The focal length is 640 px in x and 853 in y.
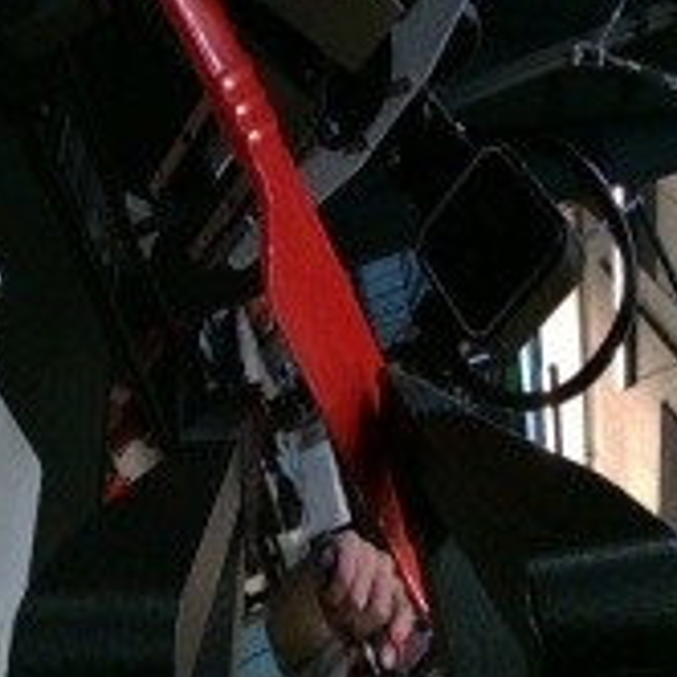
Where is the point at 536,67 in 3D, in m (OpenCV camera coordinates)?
(0.269, -0.278, 0.874)

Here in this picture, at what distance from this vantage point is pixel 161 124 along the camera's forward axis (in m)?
0.788

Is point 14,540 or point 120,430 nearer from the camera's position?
point 14,540

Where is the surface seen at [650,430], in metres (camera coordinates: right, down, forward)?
(1.940, 0.426, 4.098)

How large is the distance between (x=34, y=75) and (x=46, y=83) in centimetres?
2.2

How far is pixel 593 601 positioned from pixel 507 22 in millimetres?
856

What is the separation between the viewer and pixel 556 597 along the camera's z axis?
0.244 ft

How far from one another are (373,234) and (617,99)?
0.385 m

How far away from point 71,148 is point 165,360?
26.7 cm

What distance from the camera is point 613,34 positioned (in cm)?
87.8

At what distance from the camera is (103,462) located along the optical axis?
60.0 centimetres

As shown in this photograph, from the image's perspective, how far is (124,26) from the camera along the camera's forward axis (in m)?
0.716

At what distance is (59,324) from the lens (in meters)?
0.553

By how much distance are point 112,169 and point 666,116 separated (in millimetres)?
806

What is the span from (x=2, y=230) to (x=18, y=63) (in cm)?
11.6

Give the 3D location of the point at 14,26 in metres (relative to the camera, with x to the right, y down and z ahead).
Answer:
(-0.265, -0.191, 0.498)

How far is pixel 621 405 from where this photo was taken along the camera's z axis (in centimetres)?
411.5

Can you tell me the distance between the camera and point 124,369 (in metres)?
0.694

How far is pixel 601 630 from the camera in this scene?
74 mm
